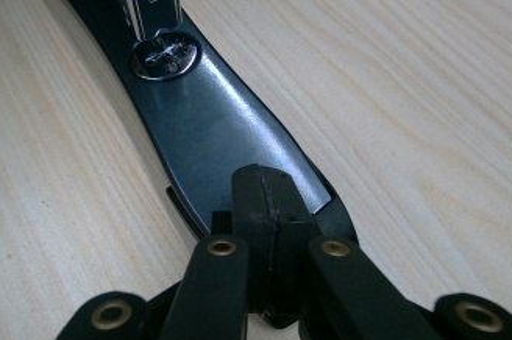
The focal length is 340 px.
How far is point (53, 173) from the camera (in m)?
0.13
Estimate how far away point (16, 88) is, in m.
0.14
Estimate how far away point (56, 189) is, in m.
0.13
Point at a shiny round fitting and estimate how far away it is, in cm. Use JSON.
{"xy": [164, 56], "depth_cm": 13.4}
